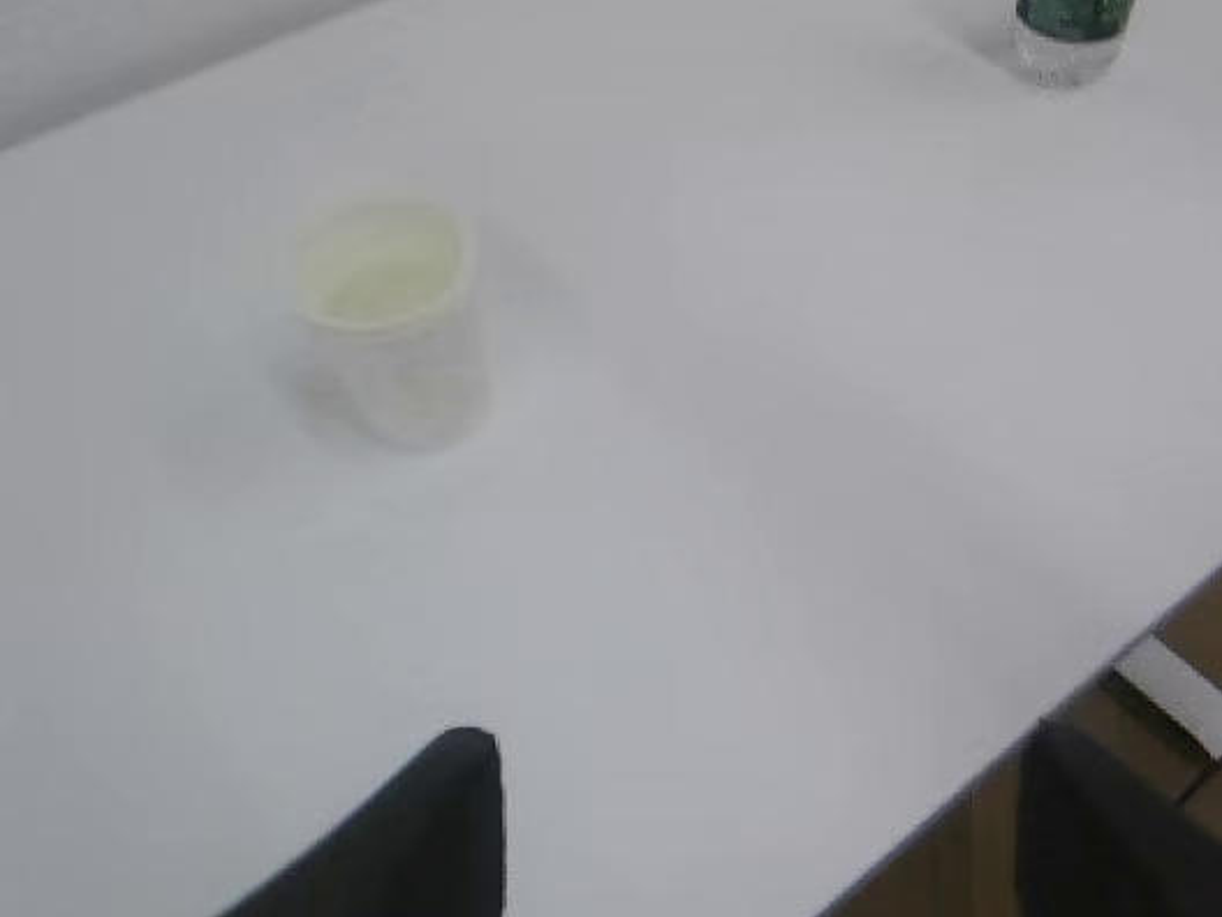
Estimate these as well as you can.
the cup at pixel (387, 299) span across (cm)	6
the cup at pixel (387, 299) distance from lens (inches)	18
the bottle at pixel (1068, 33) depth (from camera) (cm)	58
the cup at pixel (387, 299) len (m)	0.09
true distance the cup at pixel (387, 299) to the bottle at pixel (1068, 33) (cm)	37
